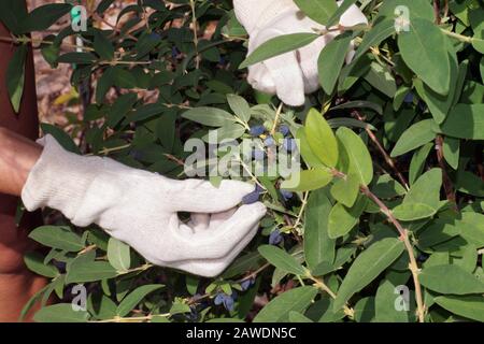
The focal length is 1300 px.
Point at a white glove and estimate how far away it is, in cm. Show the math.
Location: (146, 209)
Endpoints: (30, 174), (250, 239)
Size in the image = √((250 − 30)² + (239 − 174)²) = 229 px
Physical size ≈ 19.8 cm
Depth = focal length × physical size / size in the image = 1300 × 19.8 / 229 = 112.4 cm
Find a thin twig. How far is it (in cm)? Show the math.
Location: (382, 151)
Endpoints: (353, 110), (408, 189)
Size in the image = √((408 − 353)² + (189 − 110)²) = 96 px
Physical size ≈ 8.9 cm
Depth = focal length × physical size / size in the image = 1300 × 8.9 / 96 = 120.5 cm
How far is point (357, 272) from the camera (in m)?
0.943
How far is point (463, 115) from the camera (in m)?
1.001
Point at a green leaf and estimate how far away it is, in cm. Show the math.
Location: (279, 47)
Endpoints: (239, 67), (316, 33)
Size in the image = √((316 − 239)² + (67 − 33)²) = 84 px
Physical size ≈ 6.3 cm
Depth = focal length × physical size / size in the image = 1300 × 6.3 / 84 = 97.5 cm
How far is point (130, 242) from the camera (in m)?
1.134
